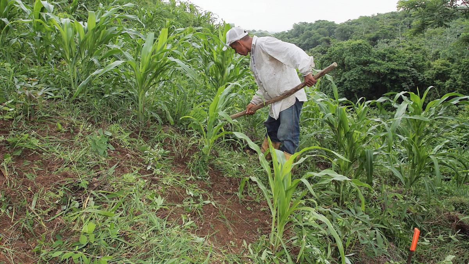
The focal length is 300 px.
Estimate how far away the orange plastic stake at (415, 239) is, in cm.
153.9
